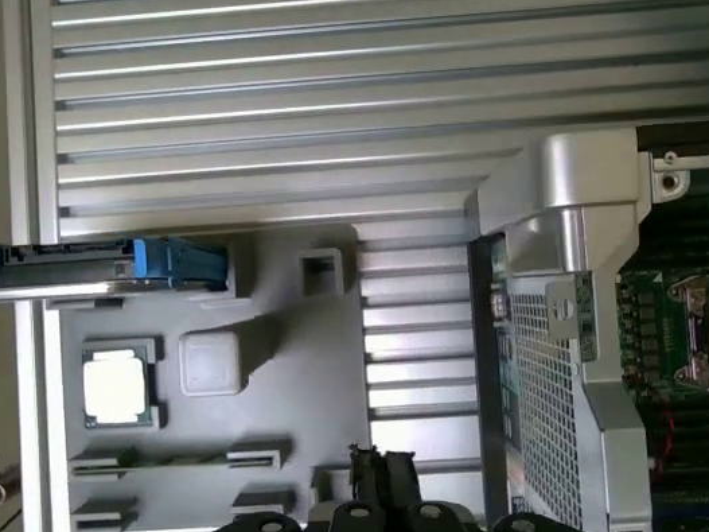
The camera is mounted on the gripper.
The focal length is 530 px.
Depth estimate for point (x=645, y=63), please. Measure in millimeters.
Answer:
about 383 millimeters
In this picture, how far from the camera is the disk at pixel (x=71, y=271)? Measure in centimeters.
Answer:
about 22.4 centimeters
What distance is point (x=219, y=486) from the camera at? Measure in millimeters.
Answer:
about 363 millimeters
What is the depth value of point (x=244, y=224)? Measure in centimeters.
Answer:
about 37.9 centimeters
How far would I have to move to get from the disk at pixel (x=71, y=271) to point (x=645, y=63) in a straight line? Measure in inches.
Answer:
about 15.5 inches
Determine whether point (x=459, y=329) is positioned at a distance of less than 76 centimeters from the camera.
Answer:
yes
